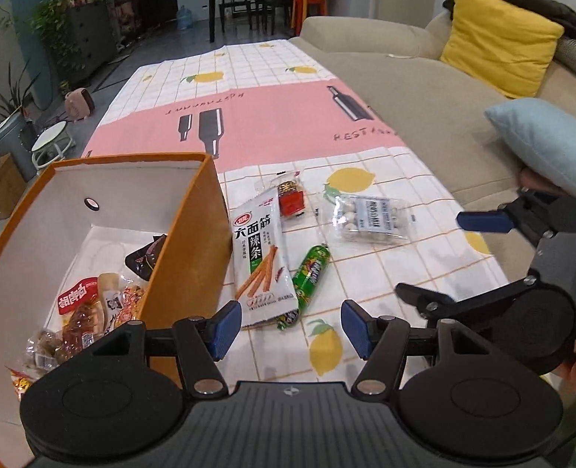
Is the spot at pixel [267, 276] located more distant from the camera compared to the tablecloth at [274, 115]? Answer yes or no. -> No.
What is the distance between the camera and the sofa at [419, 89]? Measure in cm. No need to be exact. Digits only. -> 56
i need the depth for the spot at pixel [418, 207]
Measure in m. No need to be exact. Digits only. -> 0.32
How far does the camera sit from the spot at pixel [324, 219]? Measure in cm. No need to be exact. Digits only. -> 31
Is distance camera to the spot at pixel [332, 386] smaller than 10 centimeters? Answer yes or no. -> Yes.
